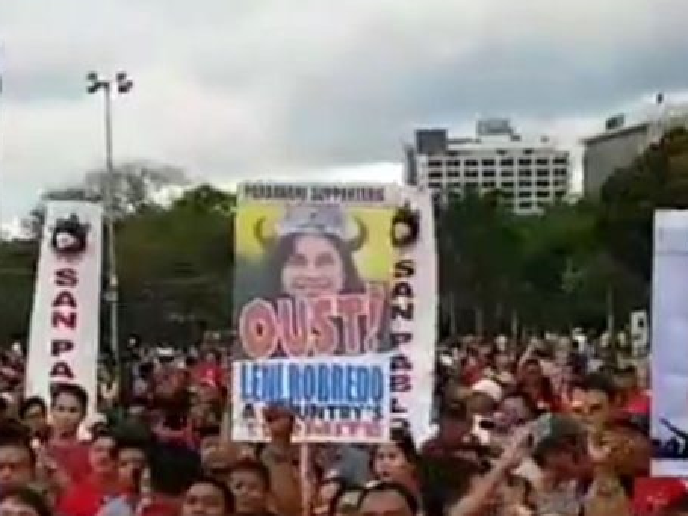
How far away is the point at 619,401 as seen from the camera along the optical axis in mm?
11449

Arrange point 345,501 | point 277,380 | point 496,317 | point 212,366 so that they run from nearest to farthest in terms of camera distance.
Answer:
point 345,501 → point 277,380 → point 212,366 → point 496,317

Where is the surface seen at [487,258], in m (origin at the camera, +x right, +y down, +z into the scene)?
(3.70, 0.00, 69.85)

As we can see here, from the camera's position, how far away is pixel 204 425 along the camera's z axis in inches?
524

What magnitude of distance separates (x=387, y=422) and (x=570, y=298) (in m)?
60.9

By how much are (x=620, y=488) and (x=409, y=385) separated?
10.8ft

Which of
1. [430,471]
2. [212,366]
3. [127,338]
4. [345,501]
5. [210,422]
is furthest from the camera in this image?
[127,338]

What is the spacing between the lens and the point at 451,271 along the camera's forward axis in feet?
224

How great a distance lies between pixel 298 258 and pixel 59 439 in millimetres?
1248

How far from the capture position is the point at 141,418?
1236 cm

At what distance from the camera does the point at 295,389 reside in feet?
34.7

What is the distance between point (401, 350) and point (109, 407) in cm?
738

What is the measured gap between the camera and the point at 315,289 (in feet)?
36.5

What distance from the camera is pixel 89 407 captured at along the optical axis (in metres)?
13.0

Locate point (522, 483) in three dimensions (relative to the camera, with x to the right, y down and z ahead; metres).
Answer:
(0.54, 0.68, 8.19)

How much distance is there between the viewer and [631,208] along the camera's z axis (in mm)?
63950

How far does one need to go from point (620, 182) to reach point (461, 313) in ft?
18.7

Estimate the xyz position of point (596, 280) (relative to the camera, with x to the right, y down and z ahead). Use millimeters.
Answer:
(6133, 551, 65838)

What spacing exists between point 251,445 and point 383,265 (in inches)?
61.7

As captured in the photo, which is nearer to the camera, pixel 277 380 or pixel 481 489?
pixel 481 489

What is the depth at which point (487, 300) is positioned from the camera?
68.3 metres

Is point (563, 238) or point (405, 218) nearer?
point (405, 218)

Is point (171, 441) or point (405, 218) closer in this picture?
point (171, 441)
